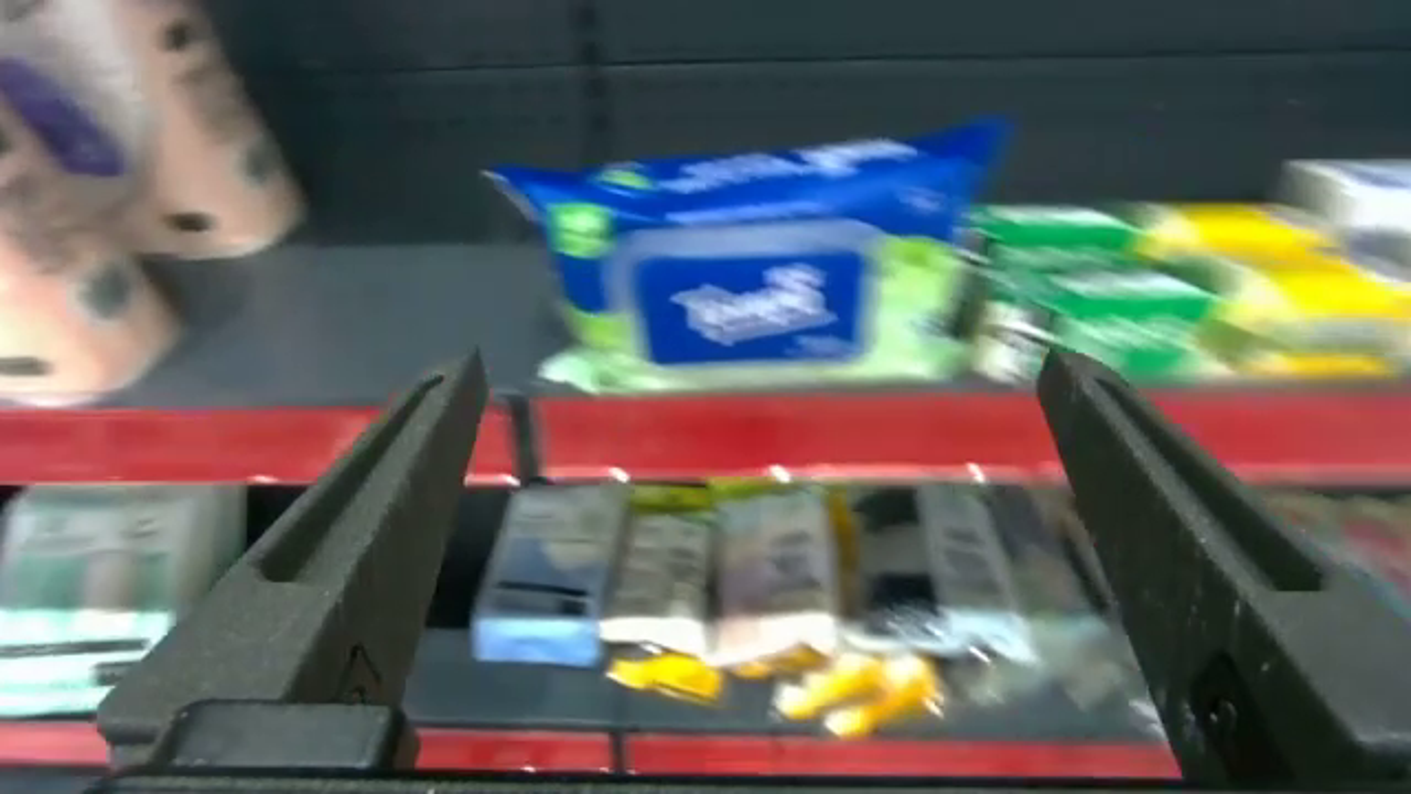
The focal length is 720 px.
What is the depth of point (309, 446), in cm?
35.7
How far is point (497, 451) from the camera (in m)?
0.360
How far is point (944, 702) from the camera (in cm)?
66.2
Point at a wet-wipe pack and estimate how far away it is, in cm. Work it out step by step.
Position in the image: (761, 256)
Edge pixels: (747, 155), (768, 364)
Size in pixels = sqrt((768 - 747)^2 + (364 - 155)^2) = 210 px
Actual size: about 9.4 cm
Depth = focal length * actual size / size in pixels = 720 * 9.4 / 210 = 32.2 cm
